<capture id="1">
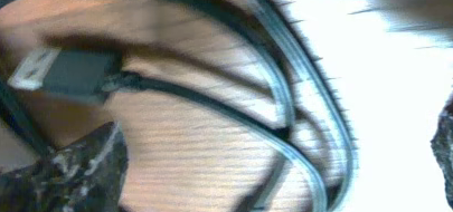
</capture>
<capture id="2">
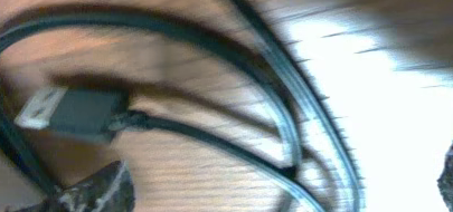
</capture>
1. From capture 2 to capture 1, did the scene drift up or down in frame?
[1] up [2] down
[1]
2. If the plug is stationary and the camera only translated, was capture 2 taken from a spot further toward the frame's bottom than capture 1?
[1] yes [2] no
[2]
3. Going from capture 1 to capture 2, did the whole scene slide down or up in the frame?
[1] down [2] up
[1]
